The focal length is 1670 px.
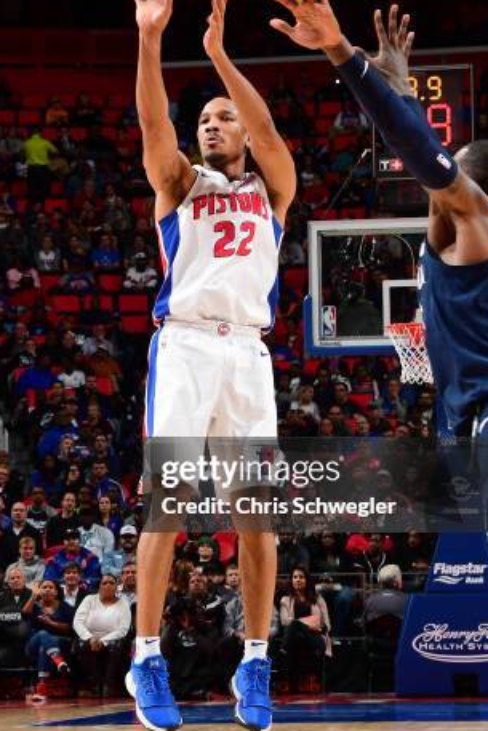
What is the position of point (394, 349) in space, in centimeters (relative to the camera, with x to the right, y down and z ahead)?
(128, -14, 1418)

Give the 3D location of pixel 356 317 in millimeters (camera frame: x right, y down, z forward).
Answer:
(979, -420, 14589)

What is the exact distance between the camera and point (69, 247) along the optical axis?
23740 mm

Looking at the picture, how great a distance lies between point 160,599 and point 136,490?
1203 centimetres

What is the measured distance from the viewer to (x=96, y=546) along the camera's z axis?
55.9 feet

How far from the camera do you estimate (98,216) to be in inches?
958

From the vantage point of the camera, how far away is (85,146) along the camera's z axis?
1040 inches

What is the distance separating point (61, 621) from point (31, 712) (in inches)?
67.8

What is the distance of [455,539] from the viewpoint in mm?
14866

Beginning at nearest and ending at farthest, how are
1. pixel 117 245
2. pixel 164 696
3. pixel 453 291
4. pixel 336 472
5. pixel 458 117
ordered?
pixel 453 291 → pixel 164 696 → pixel 458 117 → pixel 336 472 → pixel 117 245

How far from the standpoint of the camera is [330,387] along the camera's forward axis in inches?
776

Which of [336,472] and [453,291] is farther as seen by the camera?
[336,472]

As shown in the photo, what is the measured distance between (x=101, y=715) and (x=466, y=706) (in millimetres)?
3041

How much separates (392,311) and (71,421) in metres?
6.44

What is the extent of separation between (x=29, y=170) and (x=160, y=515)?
61.4ft

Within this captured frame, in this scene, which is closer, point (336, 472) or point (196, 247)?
point (196, 247)

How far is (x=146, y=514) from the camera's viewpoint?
7.53m

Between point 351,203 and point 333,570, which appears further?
point 351,203

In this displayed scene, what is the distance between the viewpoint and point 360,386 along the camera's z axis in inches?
809

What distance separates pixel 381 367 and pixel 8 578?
684 centimetres

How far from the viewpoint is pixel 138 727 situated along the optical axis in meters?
12.0

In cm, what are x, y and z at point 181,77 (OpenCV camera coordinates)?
(-109, -505, 2913)

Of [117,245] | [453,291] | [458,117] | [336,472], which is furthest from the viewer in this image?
[117,245]
